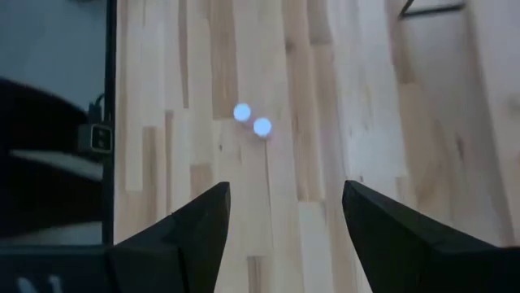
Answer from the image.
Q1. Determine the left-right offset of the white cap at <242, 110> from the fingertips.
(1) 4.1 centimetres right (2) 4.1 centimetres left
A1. 2

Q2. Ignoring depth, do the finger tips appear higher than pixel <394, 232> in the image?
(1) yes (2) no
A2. 1

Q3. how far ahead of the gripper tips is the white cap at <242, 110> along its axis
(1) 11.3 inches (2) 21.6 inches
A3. 1

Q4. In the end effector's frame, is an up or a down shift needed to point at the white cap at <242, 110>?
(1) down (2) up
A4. 1

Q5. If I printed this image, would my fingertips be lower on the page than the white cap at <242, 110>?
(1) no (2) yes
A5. 2

